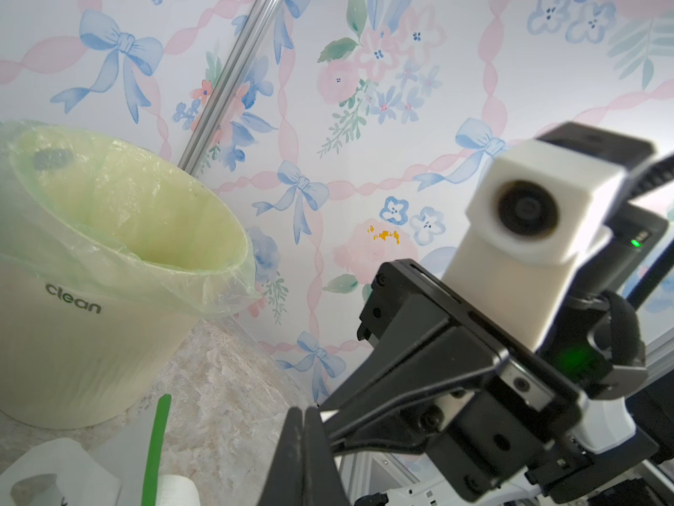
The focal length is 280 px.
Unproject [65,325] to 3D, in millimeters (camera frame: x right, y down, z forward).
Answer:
(-272, 68, 251)

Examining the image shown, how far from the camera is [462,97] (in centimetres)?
58.8

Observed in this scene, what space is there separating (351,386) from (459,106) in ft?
2.030

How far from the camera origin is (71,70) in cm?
40.3

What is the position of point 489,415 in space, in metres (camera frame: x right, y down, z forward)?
(0.072, 0.073, 0.144)

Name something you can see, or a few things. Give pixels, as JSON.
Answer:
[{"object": "receipt", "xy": [327, 414]}]

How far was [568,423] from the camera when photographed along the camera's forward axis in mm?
127

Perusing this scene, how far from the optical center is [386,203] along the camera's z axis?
65.2 centimetres

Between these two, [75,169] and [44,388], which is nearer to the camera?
[44,388]

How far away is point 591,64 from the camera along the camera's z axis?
21.28 inches

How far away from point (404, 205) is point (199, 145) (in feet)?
1.764

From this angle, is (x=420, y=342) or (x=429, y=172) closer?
(x=420, y=342)

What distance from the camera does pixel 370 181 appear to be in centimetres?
65.2

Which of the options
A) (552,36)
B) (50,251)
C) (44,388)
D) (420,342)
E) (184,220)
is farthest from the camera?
(552,36)

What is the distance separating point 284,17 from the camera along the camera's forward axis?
63.6 cm

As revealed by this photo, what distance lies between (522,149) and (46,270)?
335 mm

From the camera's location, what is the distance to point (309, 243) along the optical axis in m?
0.709

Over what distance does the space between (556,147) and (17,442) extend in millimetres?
563
